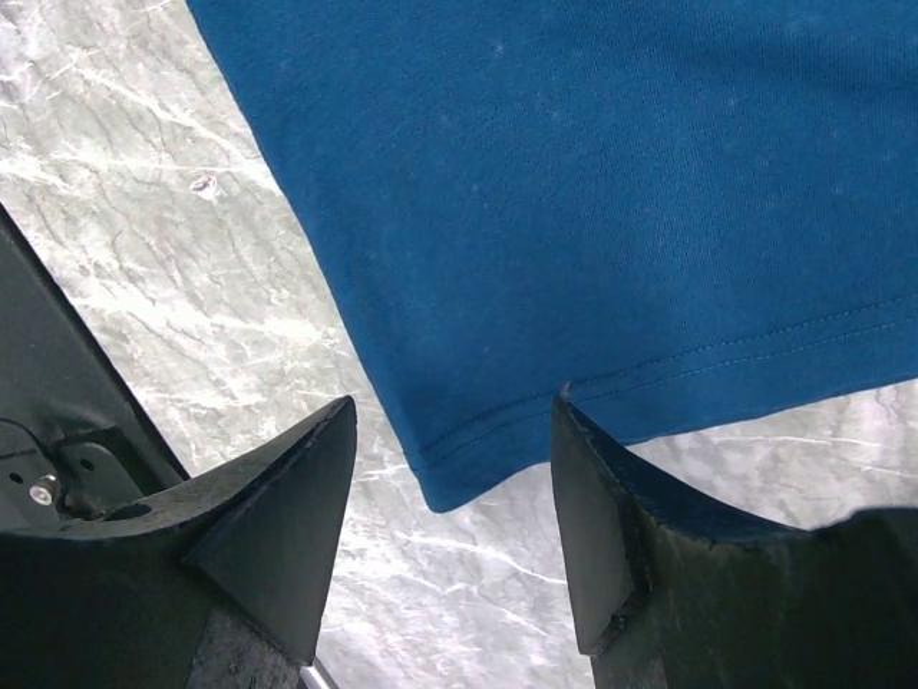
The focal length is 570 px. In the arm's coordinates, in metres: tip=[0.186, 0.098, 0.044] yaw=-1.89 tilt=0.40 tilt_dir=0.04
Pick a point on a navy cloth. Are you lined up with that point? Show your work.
Navy cloth: at (646, 204)
Going straight down, the gripper lands at: (470, 348)
Offset right in the picture: about 0.048 m
Offset up in the picture: about 0.047 m
Picture right, in the arm's axes = (cos(yaw), sin(yaw)) = (cos(-1.89), sin(-1.89)) = (-0.314, -0.949)
Picture up, in the arm's axes = (-sin(yaw), cos(yaw)) = (0.949, -0.314)
Move = offset right * picture right + offset up * picture up = 0.048 * (-0.314, -0.949) + 0.047 * (0.949, -0.314) = (0.030, -0.060) m
Target = tip + move = (0.186, 0.098) + (0.030, -0.060) = (0.216, 0.038) m
Length of the move = sqrt(0.030^2 + (-0.060)^2) = 0.067 m
Lined up (within 0.02 m)? 0.067 >= 0.02, so no
